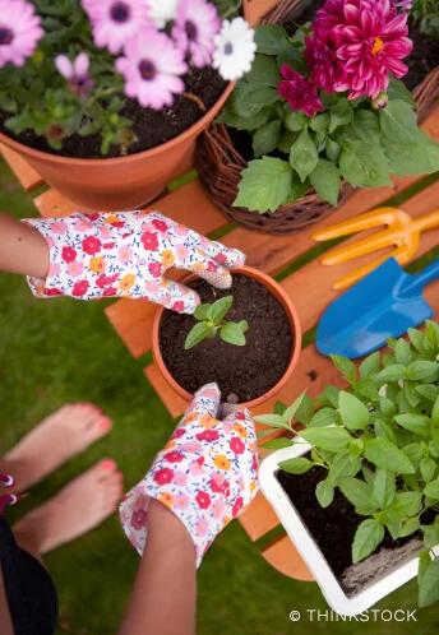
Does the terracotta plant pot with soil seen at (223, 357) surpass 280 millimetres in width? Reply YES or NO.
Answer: NO
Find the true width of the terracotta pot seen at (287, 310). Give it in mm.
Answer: 149 millimetres
